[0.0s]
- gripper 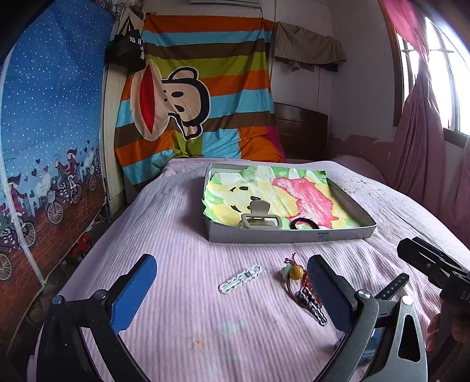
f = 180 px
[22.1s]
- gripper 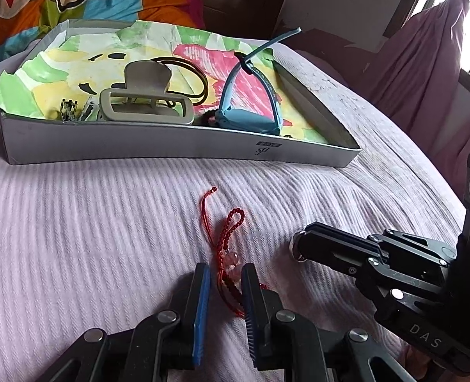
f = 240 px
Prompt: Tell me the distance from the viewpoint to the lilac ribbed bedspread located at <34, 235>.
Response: About 0.077 m

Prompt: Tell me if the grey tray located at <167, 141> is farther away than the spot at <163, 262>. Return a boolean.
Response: True

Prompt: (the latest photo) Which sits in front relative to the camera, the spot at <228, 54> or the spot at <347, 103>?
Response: The spot at <228, 54>

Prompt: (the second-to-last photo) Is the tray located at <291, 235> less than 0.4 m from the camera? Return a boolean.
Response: True

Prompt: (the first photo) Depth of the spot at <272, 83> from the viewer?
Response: About 1.456 m

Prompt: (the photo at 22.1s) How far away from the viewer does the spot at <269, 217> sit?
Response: About 0.153 m

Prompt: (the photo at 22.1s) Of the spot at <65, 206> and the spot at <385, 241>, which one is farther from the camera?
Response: The spot at <385, 241>

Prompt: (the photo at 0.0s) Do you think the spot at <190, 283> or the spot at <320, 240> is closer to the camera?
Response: The spot at <190, 283>

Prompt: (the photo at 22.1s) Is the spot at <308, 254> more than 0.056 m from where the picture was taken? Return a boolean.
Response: True

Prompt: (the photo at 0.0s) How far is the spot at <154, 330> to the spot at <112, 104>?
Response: About 1.385 m

